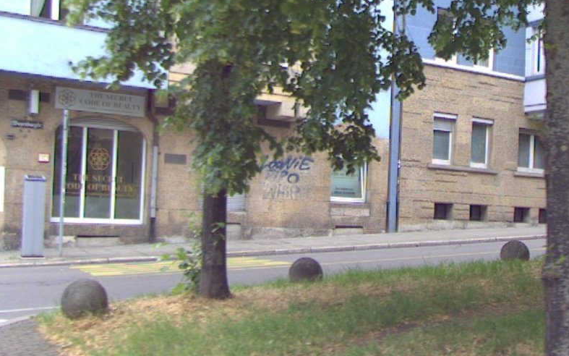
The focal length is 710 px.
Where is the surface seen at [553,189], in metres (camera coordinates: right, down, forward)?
(1.50, 0.07, 3.89)

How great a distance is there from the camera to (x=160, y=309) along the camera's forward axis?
7.74 metres

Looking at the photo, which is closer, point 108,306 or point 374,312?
point 374,312

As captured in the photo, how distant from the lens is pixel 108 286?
36.8ft

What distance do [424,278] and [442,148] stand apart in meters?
14.5

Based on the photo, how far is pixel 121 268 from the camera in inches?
540

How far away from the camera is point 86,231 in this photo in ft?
57.7

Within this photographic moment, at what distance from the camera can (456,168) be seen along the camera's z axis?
23.0m

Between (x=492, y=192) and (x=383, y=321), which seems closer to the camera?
(x=383, y=321)

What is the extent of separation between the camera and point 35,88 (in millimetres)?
17067

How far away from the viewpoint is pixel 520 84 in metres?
24.1

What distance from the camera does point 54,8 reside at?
6.13 meters

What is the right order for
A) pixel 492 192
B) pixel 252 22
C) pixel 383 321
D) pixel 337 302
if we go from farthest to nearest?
pixel 492 192, pixel 337 302, pixel 383 321, pixel 252 22

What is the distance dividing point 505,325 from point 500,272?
11.1 feet

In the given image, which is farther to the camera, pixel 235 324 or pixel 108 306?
pixel 108 306

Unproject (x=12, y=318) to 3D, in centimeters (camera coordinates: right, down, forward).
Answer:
(-320, 159, 857)

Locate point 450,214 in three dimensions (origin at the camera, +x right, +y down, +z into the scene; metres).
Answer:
(5.42, 1.15, 22.91)

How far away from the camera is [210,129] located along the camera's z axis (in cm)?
627

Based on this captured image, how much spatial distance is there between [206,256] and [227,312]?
679 mm

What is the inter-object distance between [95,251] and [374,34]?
1008cm

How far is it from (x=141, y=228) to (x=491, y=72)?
12822 millimetres

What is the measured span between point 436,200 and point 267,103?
7163 millimetres

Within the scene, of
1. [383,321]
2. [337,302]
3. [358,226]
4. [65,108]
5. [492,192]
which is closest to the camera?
[383,321]
